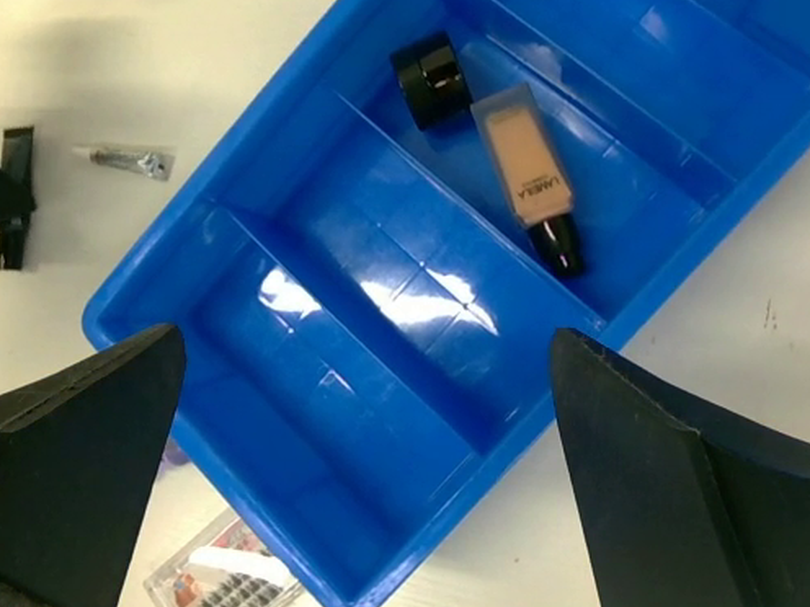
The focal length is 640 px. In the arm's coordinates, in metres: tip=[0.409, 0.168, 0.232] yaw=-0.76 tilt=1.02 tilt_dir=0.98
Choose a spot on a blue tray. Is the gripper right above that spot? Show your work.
Blue tray: at (353, 286)
Going straight down, the gripper lands at: (479, 339)
Gap right in the image ≈ -0.071 m
Gap up in the image ≈ 0.029 m
Image right, in the arm's axes = (cos(yaw), sin(yaw)) = (cos(-0.76), sin(-0.76)) = (0.725, -0.689)
Image up, in the arm's axes = (-sin(yaw), cos(yaw)) = (0.689, 0.725)
Move = gap right × image right + gap up × image up = -0.071 × (0.725, -0.689) + 0.029 × (0.689, 0.725) = (-0.031, 0.070) m
Target = tip + move = (0.409, 0.168) + (-0.031, 0.070) = (0.378, 0.238) m
Length of the move = √((-0.031)² + 0.070²) = 0.077 m
Lined up (within 0.02 m)? 0.077 ≥ 0.02, so no
